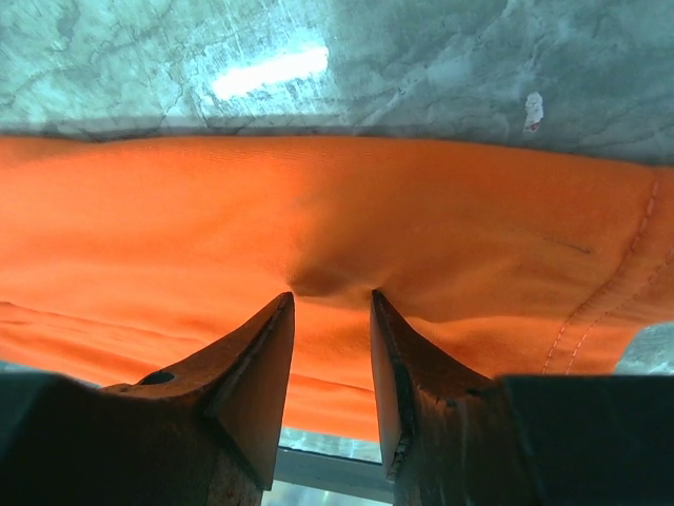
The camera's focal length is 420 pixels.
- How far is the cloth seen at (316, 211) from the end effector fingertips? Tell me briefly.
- From the end effector fingertips to the cloth seen at (316, 211) it is 40 mm.
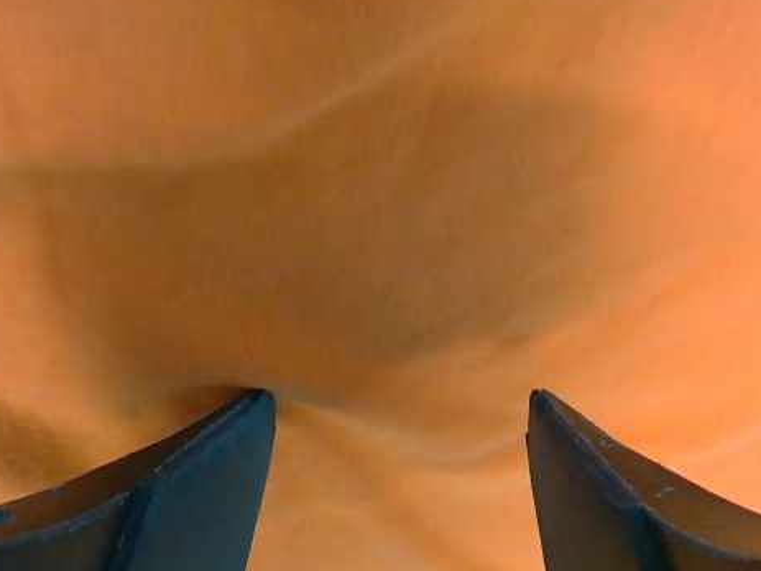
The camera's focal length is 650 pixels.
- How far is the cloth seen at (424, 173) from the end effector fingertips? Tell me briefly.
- From the end effector fingertips to the cloth seen at (424, 173) it is 53 mm.
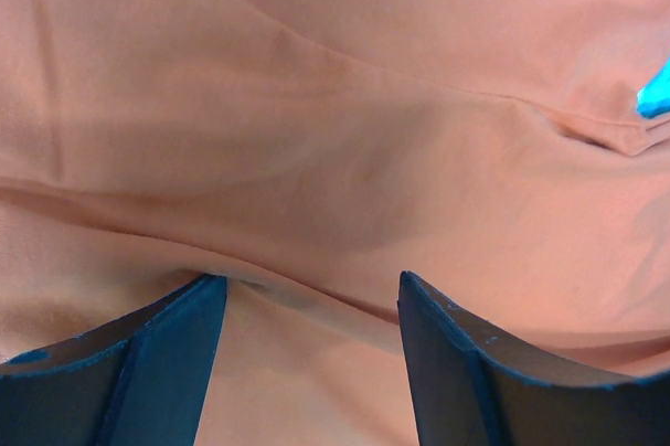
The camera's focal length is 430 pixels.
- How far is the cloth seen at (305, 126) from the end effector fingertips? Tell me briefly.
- From the end effector fingertips to the cloth seen at (305, 126) it is 52 mm.
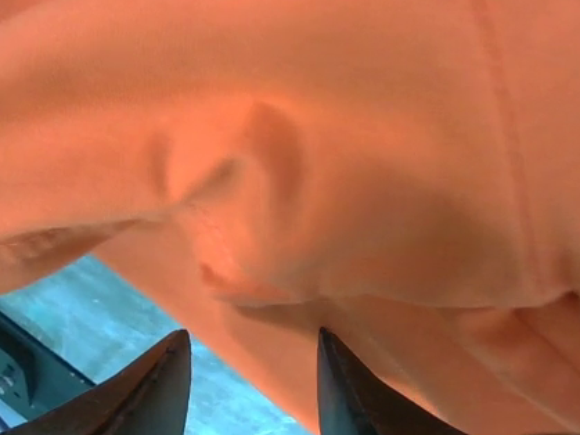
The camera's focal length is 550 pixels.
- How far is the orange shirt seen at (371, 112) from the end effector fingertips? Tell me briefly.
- From the end effector fingertips to the orange shirt seen at (371, 112) it is 84 mm.
